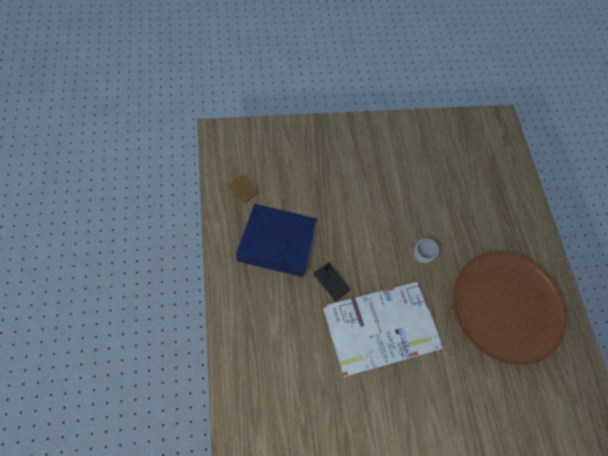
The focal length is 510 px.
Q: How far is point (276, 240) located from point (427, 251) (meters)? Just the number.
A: 0.320
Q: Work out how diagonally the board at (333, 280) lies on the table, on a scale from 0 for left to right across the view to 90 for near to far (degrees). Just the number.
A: 53
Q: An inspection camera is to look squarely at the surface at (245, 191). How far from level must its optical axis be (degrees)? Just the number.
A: 90
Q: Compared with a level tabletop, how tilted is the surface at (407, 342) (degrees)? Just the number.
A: 0
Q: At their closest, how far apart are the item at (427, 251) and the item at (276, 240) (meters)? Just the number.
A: 0.212
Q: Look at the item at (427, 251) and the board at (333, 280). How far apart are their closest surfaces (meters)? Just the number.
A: 0.154
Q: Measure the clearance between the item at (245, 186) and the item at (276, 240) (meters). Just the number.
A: 0.012
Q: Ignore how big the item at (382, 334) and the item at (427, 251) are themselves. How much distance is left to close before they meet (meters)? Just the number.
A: 0.042
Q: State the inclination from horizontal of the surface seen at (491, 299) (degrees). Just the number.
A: 0
